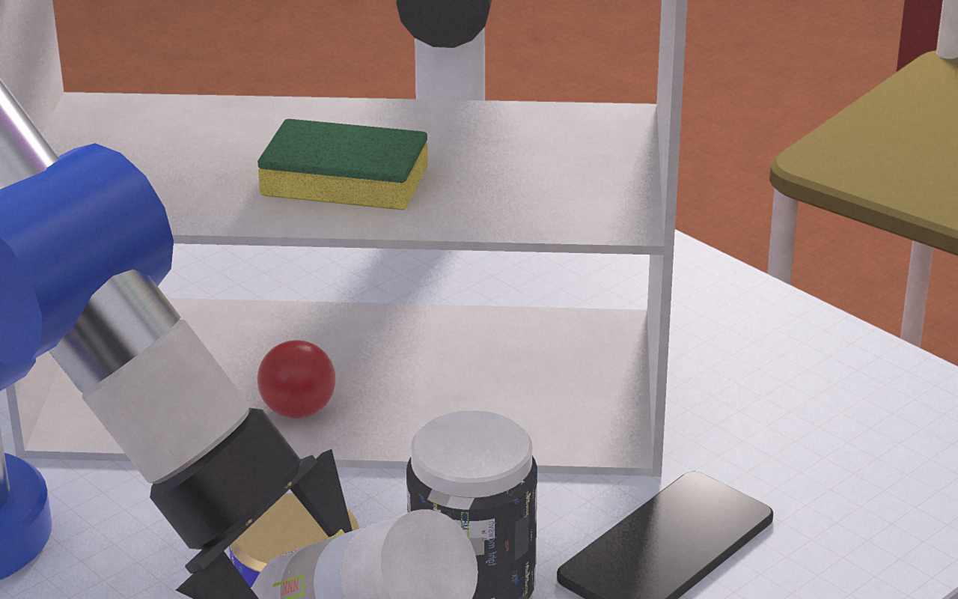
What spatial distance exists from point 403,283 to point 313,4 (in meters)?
2.247

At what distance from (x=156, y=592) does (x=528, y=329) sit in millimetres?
394

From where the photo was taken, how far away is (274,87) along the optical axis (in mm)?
3498

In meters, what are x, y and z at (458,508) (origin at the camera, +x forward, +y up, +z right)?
(1.230, -0.127, -0.013)

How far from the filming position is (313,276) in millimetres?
1648

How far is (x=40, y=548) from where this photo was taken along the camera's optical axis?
4.391 ft

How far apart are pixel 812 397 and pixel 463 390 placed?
25.9 cm

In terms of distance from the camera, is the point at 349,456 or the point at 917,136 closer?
the point at 349,456

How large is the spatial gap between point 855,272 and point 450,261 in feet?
4.646

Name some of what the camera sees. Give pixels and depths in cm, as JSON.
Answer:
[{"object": "phone", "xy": [667, 542], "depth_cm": 133.9}, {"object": "jar", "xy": [481, 493], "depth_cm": 122.8}]

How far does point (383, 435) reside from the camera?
4.746 ft

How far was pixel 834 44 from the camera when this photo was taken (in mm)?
3639

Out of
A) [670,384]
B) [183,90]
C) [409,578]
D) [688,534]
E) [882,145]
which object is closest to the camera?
[409,578]

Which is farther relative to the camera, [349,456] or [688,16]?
[688,16]

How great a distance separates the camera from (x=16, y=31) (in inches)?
54.50

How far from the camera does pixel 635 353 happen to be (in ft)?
5.042

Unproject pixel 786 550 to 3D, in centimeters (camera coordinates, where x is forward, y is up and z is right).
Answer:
(134.4, -16.8, 20.5)

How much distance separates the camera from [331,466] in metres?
1.157
